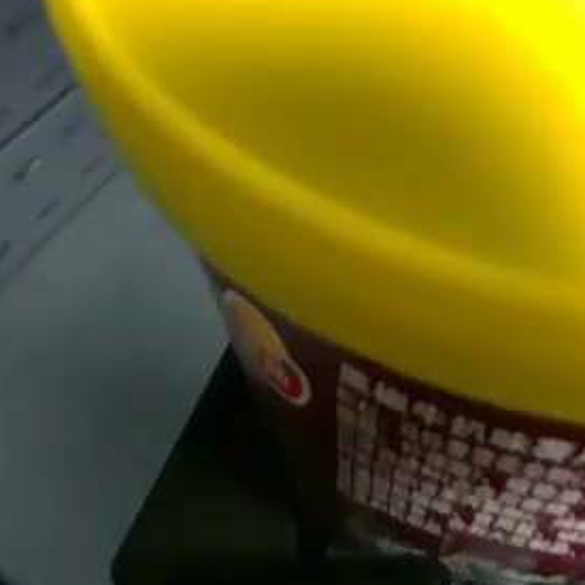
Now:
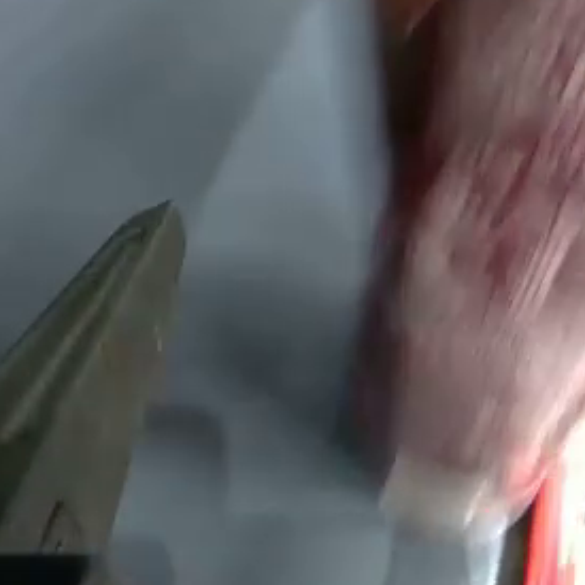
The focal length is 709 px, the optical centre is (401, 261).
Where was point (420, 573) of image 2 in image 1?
out of view
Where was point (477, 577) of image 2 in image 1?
out of view
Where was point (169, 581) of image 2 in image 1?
out of view
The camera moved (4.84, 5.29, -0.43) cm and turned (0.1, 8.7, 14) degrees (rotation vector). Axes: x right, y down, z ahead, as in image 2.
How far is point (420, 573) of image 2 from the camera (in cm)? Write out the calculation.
In image 1: out of view, so can't triangulate
Estimated depth ≈ 21.1 cm
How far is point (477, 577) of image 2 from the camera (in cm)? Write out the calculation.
In image 1: out of view, so can't triangulate
Estimated depth ≈ 21.1 cm
